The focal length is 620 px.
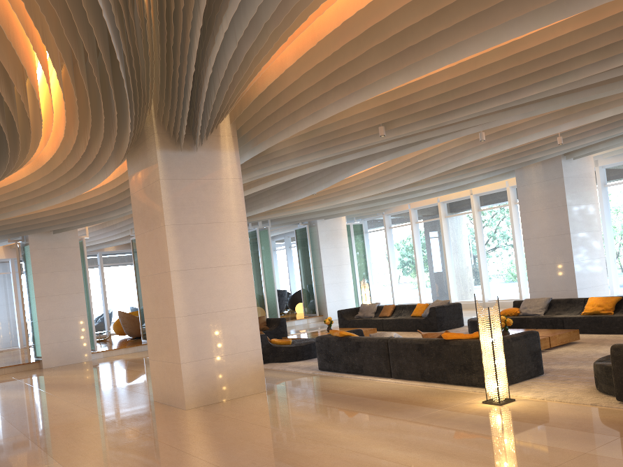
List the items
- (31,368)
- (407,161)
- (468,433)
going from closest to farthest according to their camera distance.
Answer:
(468,433), (407,161), (31,368)

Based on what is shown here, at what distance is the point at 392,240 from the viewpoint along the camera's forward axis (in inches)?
880

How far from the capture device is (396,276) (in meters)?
22.3

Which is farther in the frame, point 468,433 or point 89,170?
point 89,170

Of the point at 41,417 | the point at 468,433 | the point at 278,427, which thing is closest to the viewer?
the point at 468,433

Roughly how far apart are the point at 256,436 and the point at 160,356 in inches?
119

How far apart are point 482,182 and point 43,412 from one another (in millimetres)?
11981

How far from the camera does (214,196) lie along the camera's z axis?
887cm

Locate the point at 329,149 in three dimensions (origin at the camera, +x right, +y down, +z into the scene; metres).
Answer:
(0.29, -1.34, 10.02)

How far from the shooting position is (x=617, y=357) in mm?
5870

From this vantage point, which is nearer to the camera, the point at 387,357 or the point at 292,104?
the point at 292,104

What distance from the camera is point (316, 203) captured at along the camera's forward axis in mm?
17636

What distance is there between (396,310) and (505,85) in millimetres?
8992

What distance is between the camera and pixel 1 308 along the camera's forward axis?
22.7m

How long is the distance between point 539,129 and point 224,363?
6.51 m

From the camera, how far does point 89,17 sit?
15.1 ft

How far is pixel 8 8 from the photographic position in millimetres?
5667

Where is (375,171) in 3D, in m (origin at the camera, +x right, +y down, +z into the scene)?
(1.50, -1.45, 14.68)

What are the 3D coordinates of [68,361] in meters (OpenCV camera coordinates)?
(-6.47, 3.41, 16.50)

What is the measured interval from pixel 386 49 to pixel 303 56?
1076 mm

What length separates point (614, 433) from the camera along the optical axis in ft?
16.5

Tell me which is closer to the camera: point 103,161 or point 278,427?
point 278,427

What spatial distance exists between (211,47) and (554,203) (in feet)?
34.8
